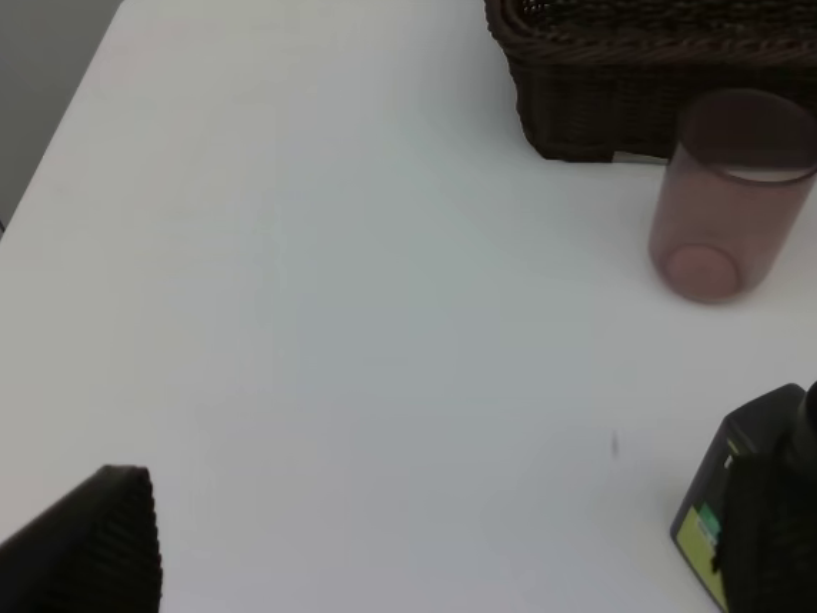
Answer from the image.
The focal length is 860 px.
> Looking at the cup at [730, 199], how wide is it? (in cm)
About 6.3 cm.
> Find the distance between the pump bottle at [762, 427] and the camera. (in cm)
About 29.9 cm.
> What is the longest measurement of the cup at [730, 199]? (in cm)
About 11.0 cm.
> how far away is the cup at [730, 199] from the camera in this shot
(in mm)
About 394 mm.
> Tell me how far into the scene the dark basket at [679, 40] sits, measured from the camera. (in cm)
About 45.0 cm.
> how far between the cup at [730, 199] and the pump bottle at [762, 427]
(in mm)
About 131 mm.
